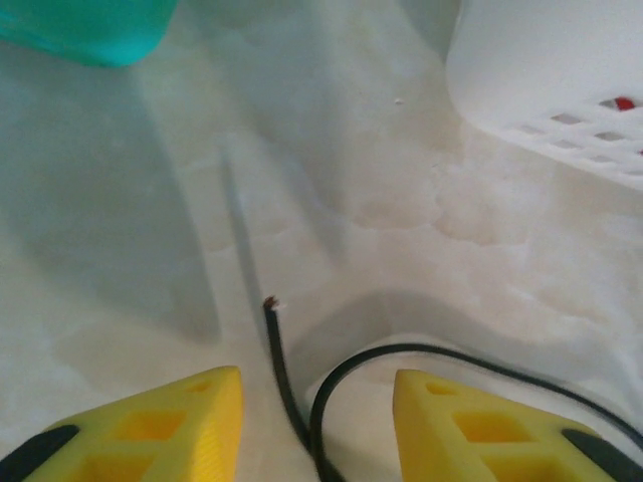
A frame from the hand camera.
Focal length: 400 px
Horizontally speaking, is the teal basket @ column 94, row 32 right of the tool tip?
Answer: No.
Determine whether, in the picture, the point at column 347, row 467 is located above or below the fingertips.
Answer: The point at column 347, row 467 appears below the fingertips in the picture.
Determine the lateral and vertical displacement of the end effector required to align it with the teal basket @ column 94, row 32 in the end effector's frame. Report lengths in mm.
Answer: Go 47mm to the left and 76mm up.
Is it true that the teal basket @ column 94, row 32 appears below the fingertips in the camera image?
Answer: No.
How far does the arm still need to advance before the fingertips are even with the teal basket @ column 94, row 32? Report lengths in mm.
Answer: 22mm from the fingertips.
